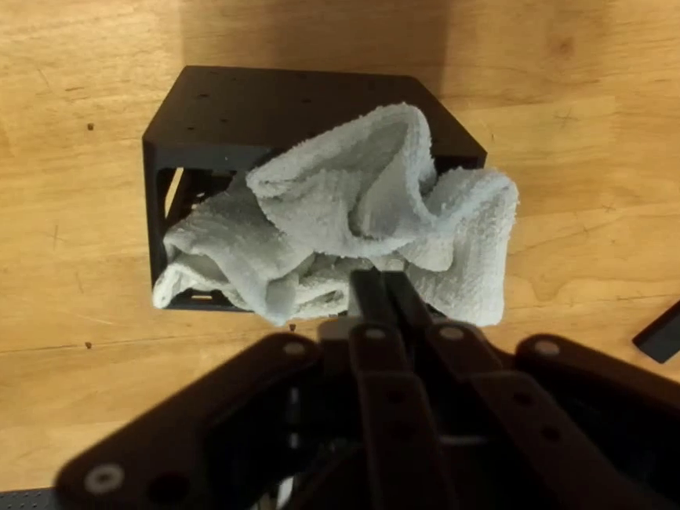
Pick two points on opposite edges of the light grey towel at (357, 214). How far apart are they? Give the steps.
True size ≈ 12.8 cm
Endpoints: (189, 214), (514, 214)
Size in the image = 514 - 189 = 325 px
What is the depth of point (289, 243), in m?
0.237
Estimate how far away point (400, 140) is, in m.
0.198
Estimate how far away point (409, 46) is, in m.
0.333
